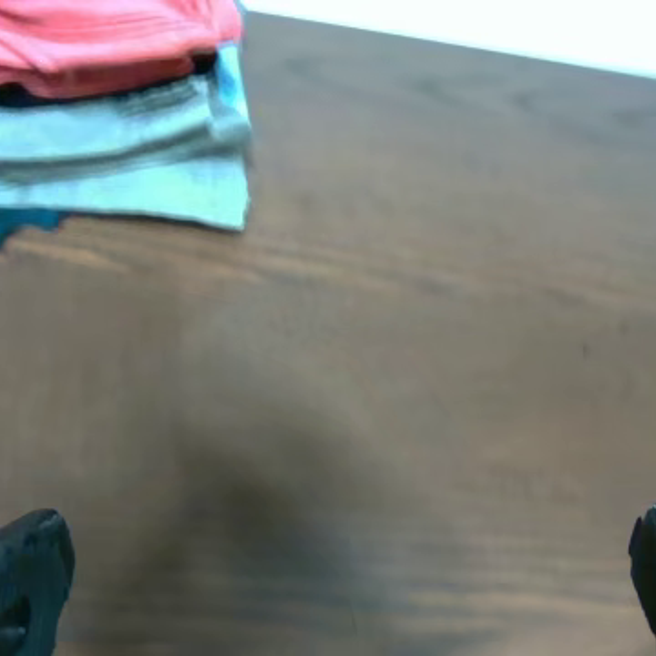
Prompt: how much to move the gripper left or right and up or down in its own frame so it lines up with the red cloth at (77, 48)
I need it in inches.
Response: It's 4.9 inches left and 2.7 inches up.

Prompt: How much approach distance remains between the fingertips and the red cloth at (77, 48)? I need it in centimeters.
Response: Around 22.5 centimeters to go.

